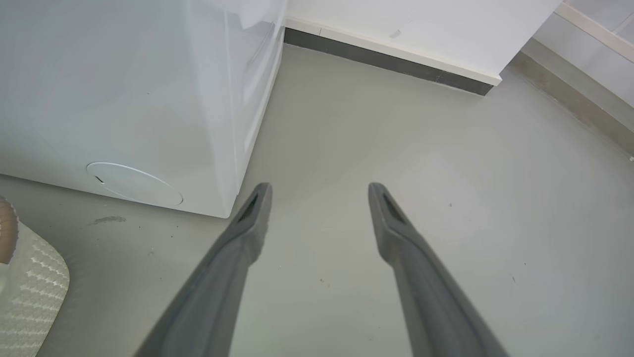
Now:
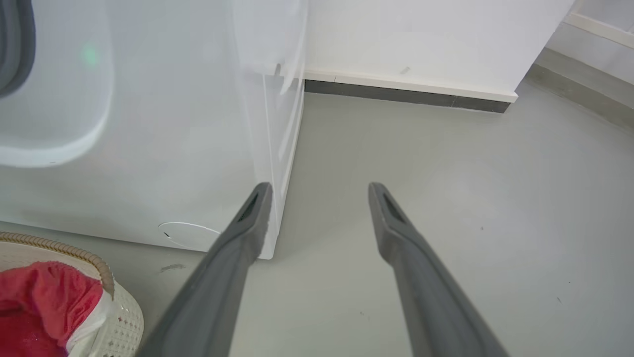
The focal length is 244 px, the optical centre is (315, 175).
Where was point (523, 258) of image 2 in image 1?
[485, 237]
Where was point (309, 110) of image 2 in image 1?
[286, 63]
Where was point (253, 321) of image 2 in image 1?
hidden
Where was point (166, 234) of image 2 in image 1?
[99, 178]
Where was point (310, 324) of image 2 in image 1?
[264, 290]
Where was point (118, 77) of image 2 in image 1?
out of view
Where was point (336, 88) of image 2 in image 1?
[319, 43]
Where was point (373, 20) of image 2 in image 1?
out of view
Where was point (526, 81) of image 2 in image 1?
[509, 67]
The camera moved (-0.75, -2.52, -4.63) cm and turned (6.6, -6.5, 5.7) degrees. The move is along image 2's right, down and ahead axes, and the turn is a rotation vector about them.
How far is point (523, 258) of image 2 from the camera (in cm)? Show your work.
Match in image 1: (485, 237)
Lens distortion: too large to triangulate
Depth ≈ 47.9 cm
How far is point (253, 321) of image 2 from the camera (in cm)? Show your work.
Match in image 1: hidden, so can't triangulate
Depth ≈ 38.9 cm
